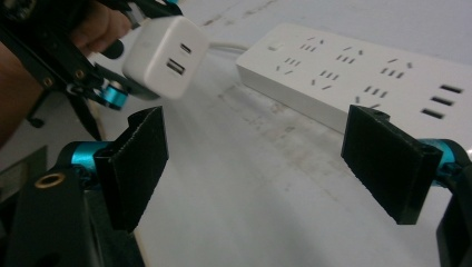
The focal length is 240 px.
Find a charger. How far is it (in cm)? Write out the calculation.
Pixel: (169, 48)
Edges: (148, 88), (185, 18)
Span in pixels = sqrt((185 - 148)^2 + (88 - 18)^2) = 79 px
True span ≈ 4.9 cm
Depth = focal length * true span / span in pixels = 240 * 4.9 / 79 = 14.9 cm
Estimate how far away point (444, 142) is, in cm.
8.4
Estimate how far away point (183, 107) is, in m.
0.29
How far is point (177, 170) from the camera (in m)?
0.24
